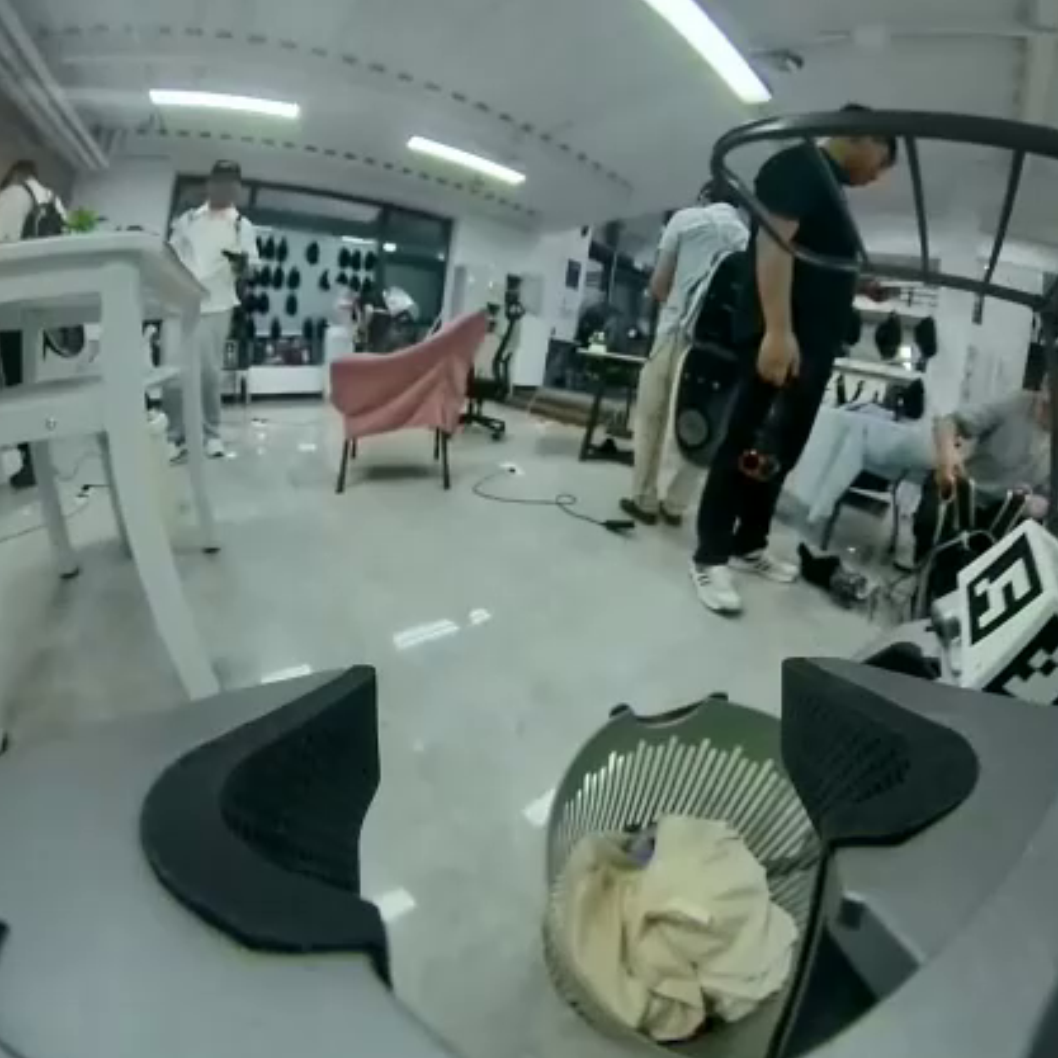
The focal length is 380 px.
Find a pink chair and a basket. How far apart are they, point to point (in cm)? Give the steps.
Pink chair: pixel (412, 384), depth ≈ 160.4 cm
Basket: pixel (627, 800), depth ≈ 39.7 cm
Gap across the image ≈ 114.8 cm
Depth gap = 160.4 - 39.7 = 120.7 cm
Straight-line distance = sqrt(gap across the image^2 + depth gap^2) = sqrt(114.8^2 + 120.7^2) = 166.6 cm
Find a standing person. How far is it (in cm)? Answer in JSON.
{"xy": [785, 341], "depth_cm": 87.5}
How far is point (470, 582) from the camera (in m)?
1.08
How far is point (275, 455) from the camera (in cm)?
193.4
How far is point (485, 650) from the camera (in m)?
0.82
